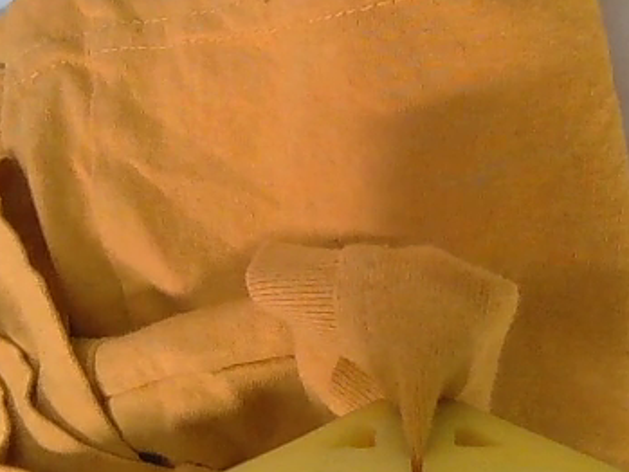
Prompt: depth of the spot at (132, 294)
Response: The spot at (132, 294) is at a depth of 167 millimetres.

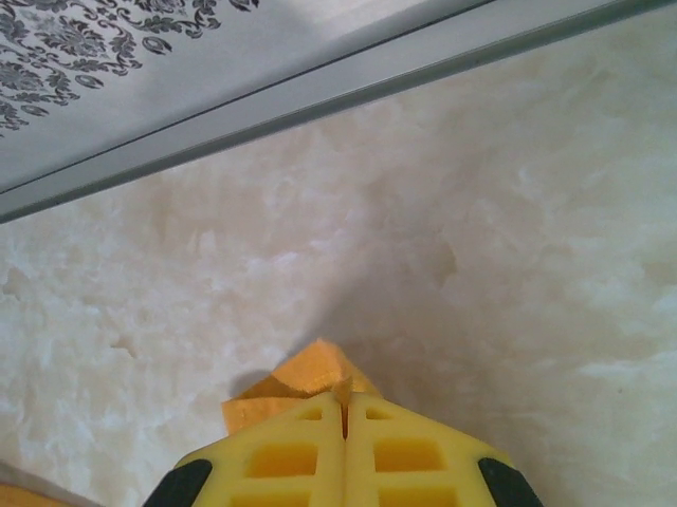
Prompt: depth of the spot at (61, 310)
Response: The spot at (61, 310) is at a depth of 321 millimetres.

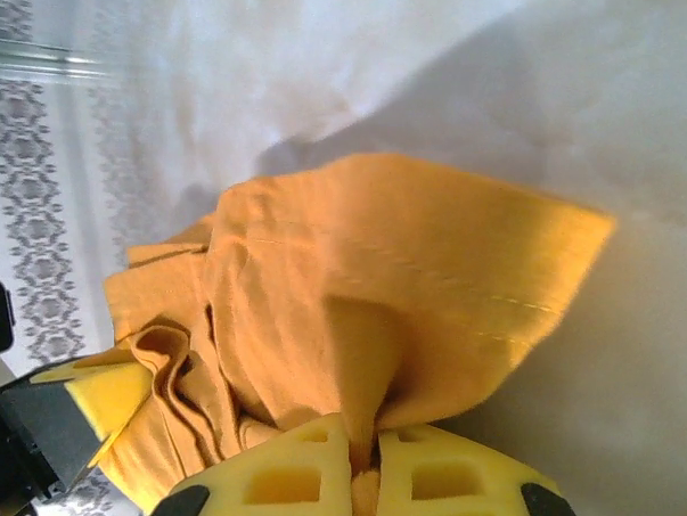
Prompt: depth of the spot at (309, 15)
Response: The spot at (309, 15) is at a depth of 139 millimetres.

